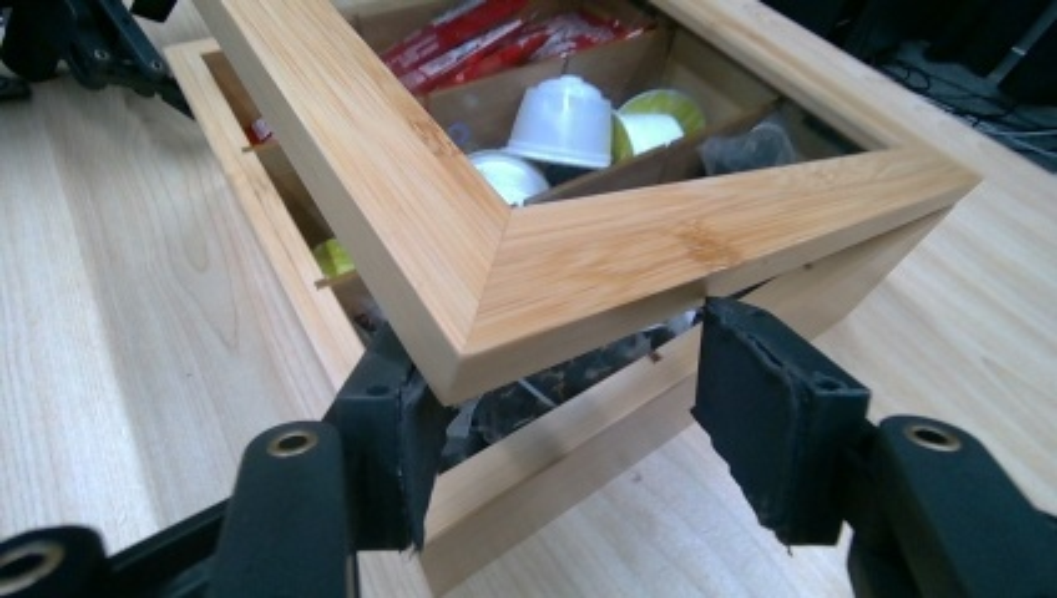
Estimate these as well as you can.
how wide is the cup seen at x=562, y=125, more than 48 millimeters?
no
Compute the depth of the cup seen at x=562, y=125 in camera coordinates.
221 millimeters
